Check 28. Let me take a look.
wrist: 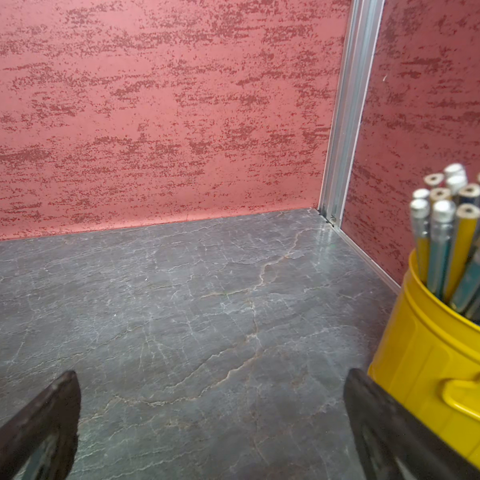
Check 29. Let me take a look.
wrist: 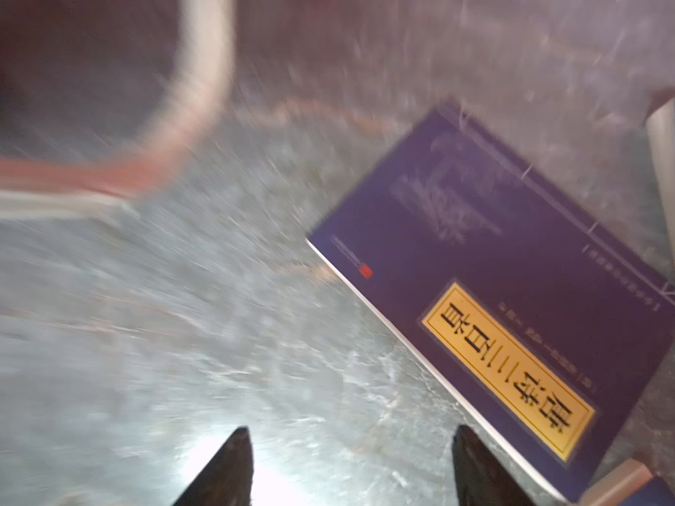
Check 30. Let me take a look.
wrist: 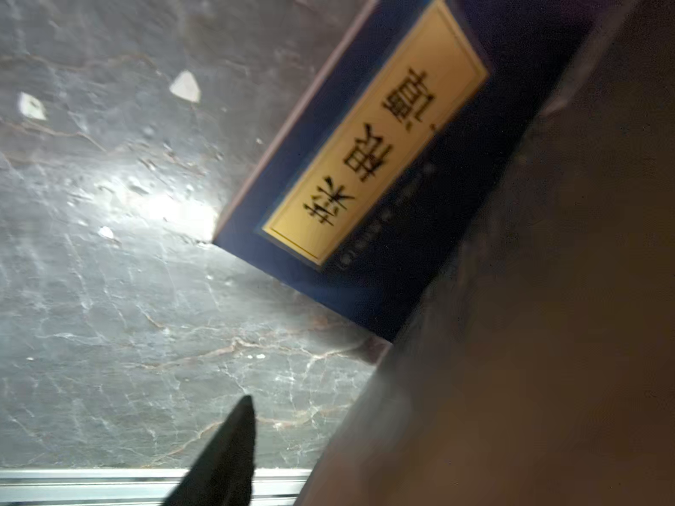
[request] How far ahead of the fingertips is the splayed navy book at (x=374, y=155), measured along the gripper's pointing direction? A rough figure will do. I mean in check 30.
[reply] 5 cm
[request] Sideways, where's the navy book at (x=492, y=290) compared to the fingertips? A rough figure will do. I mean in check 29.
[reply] right by 8 cm
